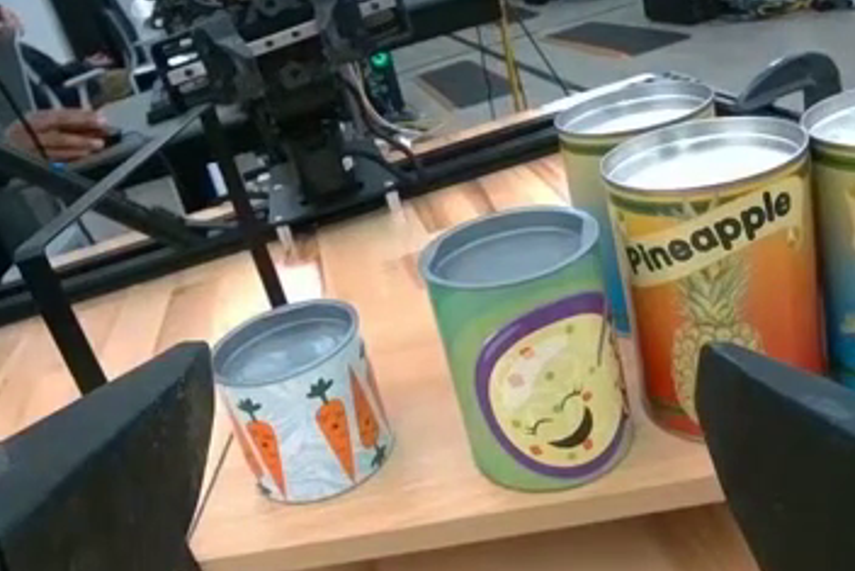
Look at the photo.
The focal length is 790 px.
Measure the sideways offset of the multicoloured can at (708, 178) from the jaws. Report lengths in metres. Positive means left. -0.094
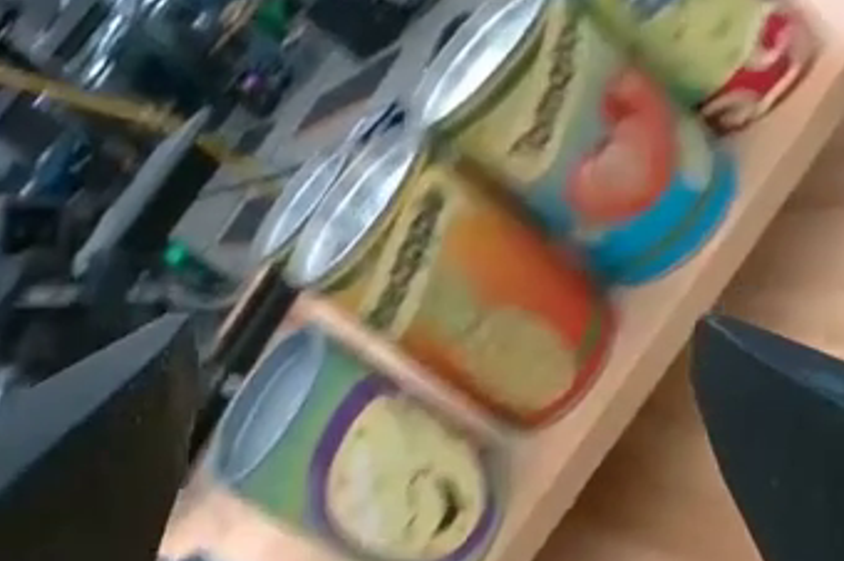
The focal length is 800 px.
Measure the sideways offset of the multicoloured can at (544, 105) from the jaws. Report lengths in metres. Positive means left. -0.041
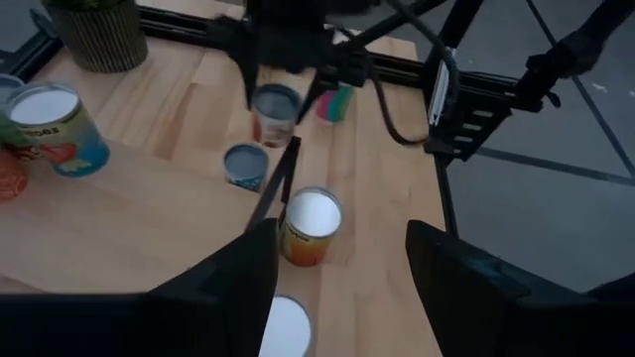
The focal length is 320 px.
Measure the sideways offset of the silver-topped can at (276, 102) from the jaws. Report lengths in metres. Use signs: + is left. 0.065
